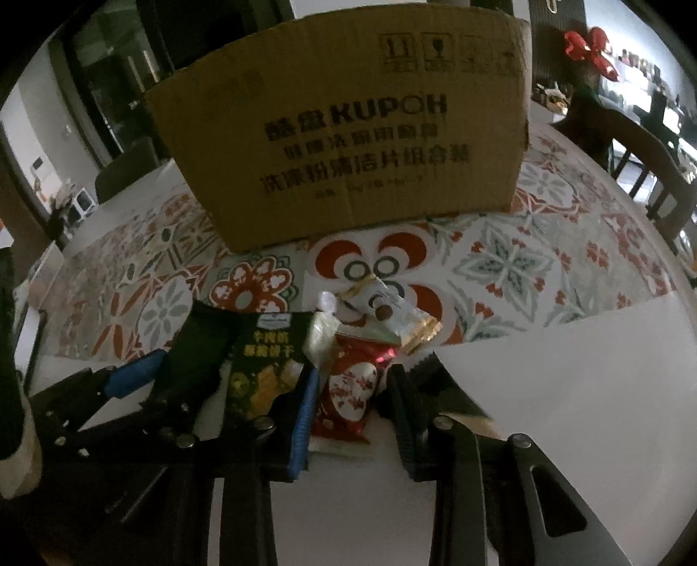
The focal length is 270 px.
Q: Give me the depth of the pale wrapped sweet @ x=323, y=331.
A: roughly 13.2 cm
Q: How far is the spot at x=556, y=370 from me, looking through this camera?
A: roughly 11.2 cm
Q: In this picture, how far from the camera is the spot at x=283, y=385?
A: roughly 12.3 cm
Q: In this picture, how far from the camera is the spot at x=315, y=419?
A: roughly 11.0 cm
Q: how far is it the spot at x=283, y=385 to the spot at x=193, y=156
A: roughly 14.6 cm
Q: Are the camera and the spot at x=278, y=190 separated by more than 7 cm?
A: yes
